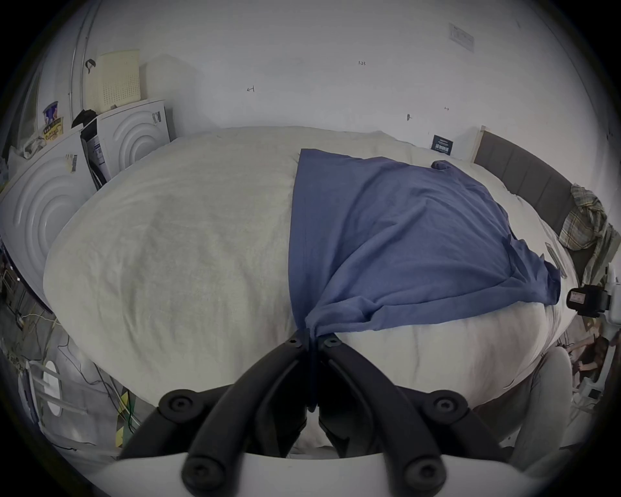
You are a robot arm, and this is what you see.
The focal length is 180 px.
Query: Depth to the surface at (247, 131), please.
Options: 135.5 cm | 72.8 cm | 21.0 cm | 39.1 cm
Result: 72.8 cm
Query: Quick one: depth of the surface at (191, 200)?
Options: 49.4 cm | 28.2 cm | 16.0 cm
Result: 28.2 cm
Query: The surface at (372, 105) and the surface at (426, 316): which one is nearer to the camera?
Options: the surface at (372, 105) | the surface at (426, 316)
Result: the surface at (426, 316)
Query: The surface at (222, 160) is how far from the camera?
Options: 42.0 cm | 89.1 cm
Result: 42.0 cm
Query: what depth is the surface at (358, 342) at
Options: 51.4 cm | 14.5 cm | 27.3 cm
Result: 14.5 cm
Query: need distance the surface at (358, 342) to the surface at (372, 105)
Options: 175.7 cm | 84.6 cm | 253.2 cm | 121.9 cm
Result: 121.9 cm
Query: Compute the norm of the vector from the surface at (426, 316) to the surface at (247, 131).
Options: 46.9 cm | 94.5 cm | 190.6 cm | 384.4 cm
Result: 94.5 cm
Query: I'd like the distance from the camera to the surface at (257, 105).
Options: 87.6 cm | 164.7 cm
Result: 87.6 cm
